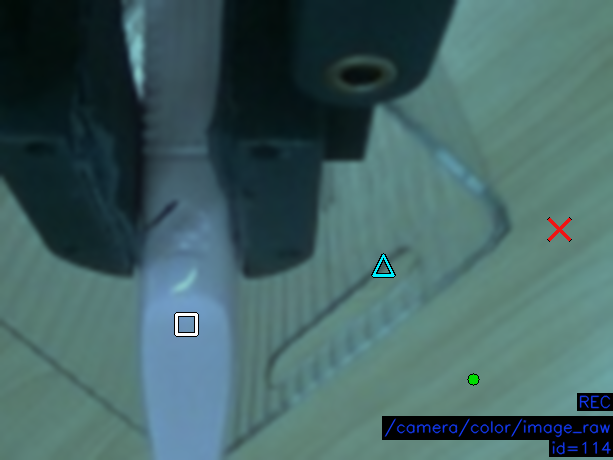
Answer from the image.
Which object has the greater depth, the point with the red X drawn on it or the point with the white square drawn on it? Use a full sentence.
For the point with the red X drawn on it versus the point with the white square drawn on it, the deeper object is the point with the red X drawn on it.
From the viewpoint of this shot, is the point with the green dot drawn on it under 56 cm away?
yep
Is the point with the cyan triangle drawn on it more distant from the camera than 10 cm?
yep
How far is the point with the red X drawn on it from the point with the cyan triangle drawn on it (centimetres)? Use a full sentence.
In the real scene, the point with the red X drawn on it and the point with the cyan triangle drawn on it are separated by 13.0 cm, point to point.
